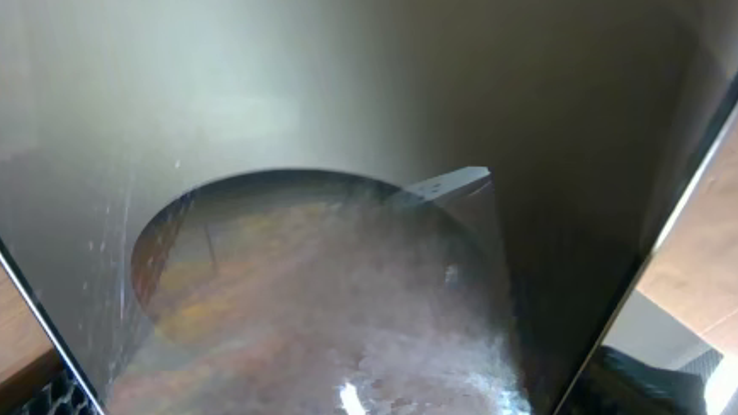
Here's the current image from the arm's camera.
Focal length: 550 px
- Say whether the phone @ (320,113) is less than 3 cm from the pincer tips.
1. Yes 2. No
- 2.
